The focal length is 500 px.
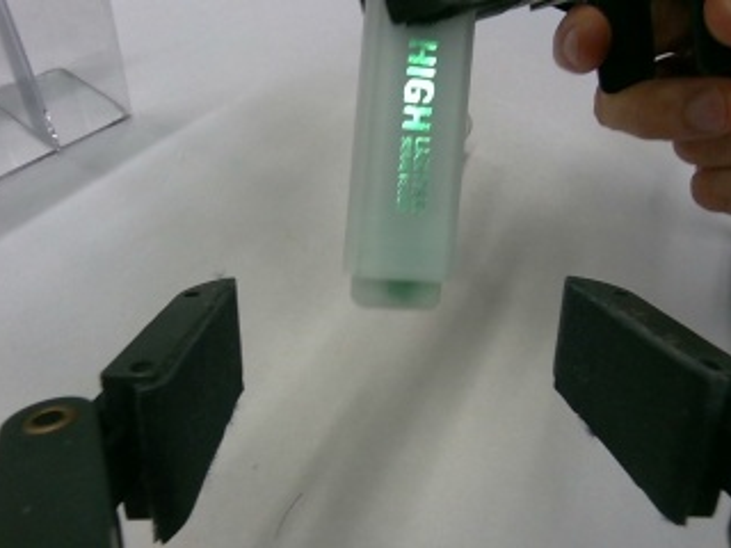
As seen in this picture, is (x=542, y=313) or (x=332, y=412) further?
(x=542, y=313)

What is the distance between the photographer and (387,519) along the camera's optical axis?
0.153 meters

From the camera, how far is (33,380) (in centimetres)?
15.9

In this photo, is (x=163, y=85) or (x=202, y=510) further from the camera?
(x=163, y=85)

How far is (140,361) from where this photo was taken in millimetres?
68

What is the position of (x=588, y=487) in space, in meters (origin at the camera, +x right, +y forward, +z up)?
(0.077, 0.171, -0.074)

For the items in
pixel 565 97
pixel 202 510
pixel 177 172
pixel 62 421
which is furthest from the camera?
pixel 565 97

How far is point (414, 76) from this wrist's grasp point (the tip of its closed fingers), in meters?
0.054

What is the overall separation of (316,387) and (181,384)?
11.0 cm

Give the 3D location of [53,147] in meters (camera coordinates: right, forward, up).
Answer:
(-0.140, 0.219, 0.057)

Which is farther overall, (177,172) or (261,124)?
(261,124)

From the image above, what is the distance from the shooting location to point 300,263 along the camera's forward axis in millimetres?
210

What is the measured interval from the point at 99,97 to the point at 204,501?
184 millimetres

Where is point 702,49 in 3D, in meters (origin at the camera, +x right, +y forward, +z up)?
(0.102, 0.150, 0.068)

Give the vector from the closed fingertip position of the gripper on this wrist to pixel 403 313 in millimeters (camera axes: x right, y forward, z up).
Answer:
(7, 89, -9)

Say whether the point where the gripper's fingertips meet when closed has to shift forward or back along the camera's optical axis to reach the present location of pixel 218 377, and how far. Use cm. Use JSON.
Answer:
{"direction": "back", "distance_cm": 2.9}

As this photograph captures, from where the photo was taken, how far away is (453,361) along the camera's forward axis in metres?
0.193

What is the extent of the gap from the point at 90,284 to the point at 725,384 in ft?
0.634

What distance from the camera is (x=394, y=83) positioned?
0.379 ft

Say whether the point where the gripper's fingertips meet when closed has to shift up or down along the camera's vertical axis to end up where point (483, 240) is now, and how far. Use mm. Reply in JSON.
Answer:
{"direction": "up", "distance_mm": 23}

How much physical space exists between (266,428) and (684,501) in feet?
0.403

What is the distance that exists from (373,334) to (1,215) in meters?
0.157

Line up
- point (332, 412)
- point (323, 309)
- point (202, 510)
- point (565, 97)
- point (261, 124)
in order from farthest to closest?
point (565, 97), point (261, 124), point (323, 309), point (332, 412), point (202, 510)

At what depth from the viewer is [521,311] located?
0.215 meters

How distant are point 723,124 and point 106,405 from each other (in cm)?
17.6

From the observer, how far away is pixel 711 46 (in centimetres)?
14.8

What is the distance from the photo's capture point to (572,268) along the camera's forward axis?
0.237 metres
